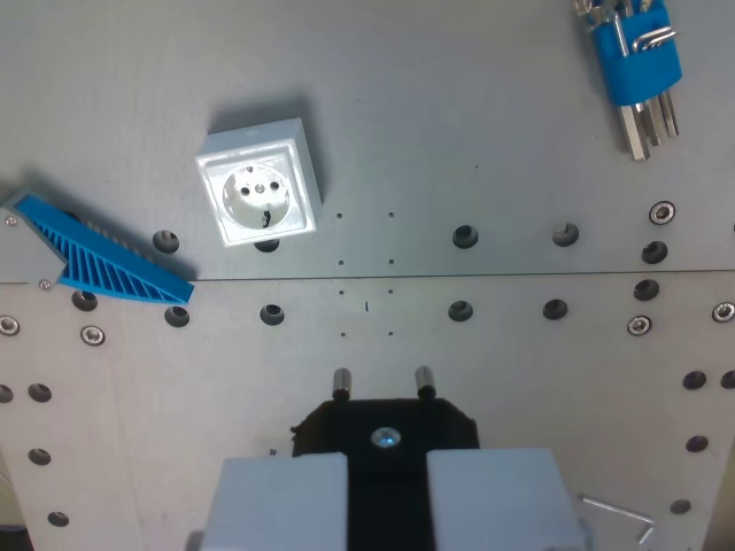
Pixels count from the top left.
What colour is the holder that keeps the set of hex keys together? The hex key holder is blue.
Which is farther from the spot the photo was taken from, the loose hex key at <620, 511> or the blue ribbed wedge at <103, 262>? loose hex key
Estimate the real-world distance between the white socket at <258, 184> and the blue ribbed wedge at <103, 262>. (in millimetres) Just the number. 119
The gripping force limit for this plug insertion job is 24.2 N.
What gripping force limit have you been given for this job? The gripping force limit is 24.2 N.
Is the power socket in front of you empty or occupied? Empty
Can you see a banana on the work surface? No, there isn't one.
